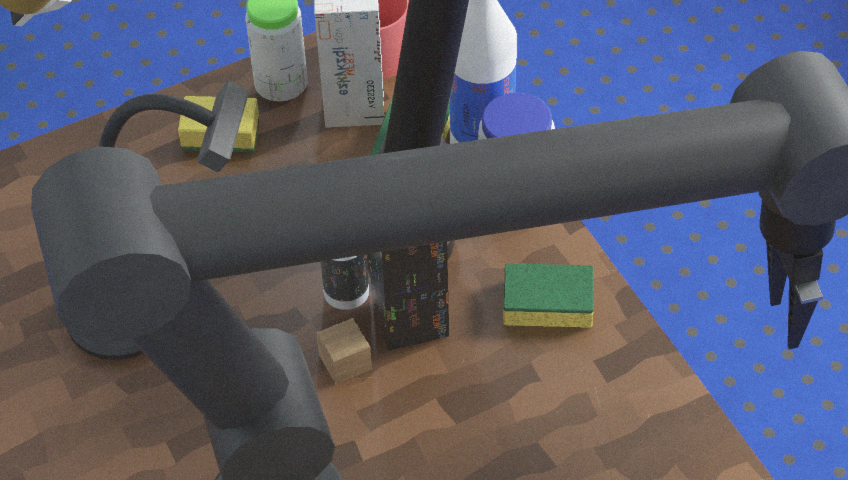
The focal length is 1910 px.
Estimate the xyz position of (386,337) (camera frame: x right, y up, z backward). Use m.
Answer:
(-0.041, -0.106, -2.064)

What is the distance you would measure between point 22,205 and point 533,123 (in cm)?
60.6

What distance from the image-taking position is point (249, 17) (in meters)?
2.221

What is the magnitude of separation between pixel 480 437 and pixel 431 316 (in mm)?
143

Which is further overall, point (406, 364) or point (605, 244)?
point (605, 244)

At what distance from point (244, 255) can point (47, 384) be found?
1.934 ft

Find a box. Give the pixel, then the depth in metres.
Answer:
[350, 62], 2.201 metres

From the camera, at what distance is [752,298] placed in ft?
10.414

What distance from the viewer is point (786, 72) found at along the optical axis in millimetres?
1715

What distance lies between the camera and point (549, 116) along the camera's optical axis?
6.925 feet

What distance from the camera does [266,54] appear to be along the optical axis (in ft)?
7.370

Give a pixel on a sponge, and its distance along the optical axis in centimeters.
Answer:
[548,295], 207.9 centimeters

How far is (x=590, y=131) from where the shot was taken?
64.91 inches

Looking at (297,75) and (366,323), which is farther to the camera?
(297,75)

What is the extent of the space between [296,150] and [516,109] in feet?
0.970

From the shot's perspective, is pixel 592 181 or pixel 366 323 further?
pixel 366 323

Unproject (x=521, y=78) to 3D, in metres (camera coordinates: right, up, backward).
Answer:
(0.179, 0.297, -3.504)

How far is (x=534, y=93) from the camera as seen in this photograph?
11.416ft

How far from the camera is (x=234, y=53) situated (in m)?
3.562
